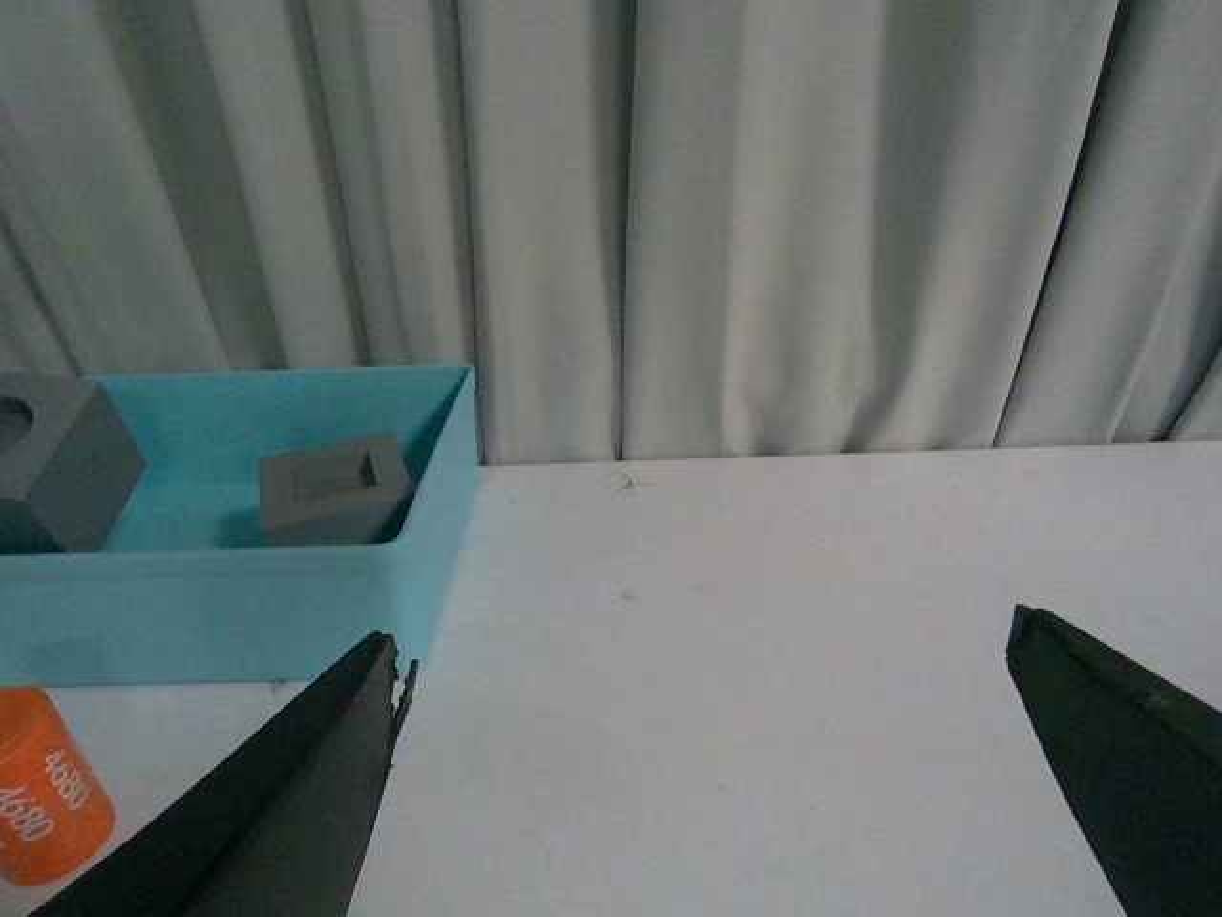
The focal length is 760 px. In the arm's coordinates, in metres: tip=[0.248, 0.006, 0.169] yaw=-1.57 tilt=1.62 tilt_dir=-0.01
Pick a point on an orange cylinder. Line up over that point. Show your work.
Orange cylinder: at (58, 812)
Spot straight below the gripper: below the image
Gap right in the image ≈ -0.262 m
Gap up in the image ≈ 0.148 m
Image right, in the arm's axes = (cos(yaw), sin(yaw)) = (cos(-1.57), sin(-1.57)) = (0.001, -1.000)
Image up, in the arm's axes = (-sin(yaw), cos(yaw)) = (1.000, 0.001)
Move = gap right × image right + gap up × image up = -0.262 × (0.001, -1.000) + 0.148 × (1.000, 0.001) = (0.148, 0.262) m
New position = tip + move = (0.248, 0.006) + (0.148, 0.262) = (0.396, 0.268) m
Distance to move = √(0.148² + 0.262²) = 0.301 m
Already lined up (within 0.02 m)? 0.301 ≥ 0.02, so no
